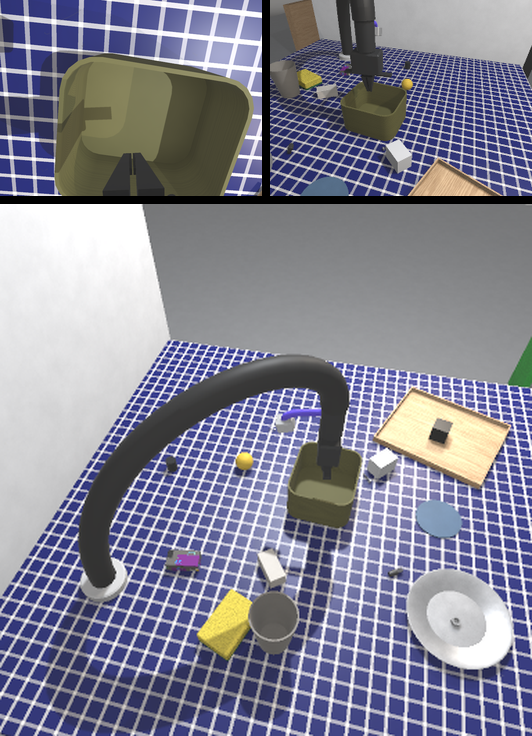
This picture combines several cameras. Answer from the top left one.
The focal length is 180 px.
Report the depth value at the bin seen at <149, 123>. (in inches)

Approximately 9.6 inches

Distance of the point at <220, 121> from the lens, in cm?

Approximately 19.2 centimetres

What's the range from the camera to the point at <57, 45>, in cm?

Approximately 21.8 centimetres

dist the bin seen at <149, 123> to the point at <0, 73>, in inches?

Approximately 7.8 inches

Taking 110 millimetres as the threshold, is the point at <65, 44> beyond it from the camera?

Yes

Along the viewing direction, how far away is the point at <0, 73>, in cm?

Approximately 22.5 centimetres

